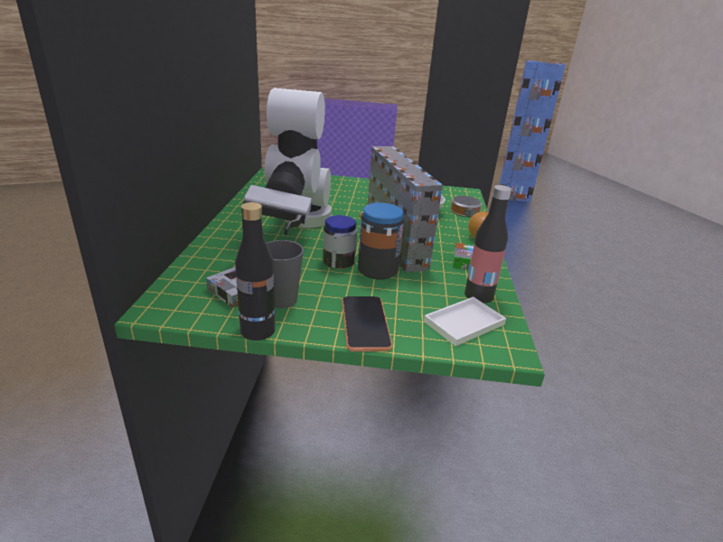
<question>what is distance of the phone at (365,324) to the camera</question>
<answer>Approximately 85.1 cm.</answer>
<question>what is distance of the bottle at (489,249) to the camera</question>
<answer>Approximately 89.6 cm.</answer>
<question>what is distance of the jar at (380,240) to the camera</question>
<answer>Approximately 95.6 cm.</answer>
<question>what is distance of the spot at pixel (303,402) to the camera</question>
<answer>Approximately 174.5 cm.</answer>
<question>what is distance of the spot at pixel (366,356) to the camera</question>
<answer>Approximately 79.7 cm.</answer>
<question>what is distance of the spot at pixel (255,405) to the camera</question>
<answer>Approximately 171.9 cm.</answer>
